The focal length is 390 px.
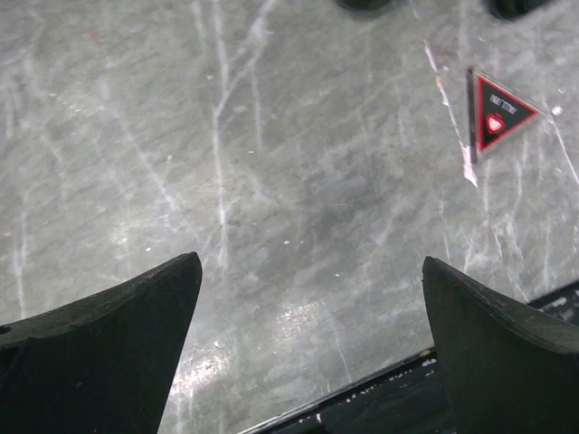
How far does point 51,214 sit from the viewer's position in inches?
10.81

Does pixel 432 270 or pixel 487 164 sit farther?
pixel 487 164

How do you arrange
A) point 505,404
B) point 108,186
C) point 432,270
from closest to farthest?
point 505,404
point 432,270
point 108,186

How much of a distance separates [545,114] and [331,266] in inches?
8.05

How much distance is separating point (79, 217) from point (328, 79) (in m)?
0.196

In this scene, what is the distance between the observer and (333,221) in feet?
0.929

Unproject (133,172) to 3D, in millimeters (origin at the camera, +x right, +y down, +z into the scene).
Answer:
(-105, -30, 275)

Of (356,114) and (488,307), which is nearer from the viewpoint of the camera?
(488,307)

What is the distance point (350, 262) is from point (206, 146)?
132 millimetres

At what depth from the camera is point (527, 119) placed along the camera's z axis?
0.916 feet

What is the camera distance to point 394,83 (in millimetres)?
280

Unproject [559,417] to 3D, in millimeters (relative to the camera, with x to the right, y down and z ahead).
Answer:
(44, 33, 59)

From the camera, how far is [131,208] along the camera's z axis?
10.89 inches

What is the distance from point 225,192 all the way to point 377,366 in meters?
0.172

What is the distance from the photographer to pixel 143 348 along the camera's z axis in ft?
0.352

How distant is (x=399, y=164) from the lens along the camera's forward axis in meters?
0.283

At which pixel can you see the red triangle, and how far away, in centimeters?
(497,116), 27.7 centimeters

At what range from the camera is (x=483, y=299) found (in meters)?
0.094
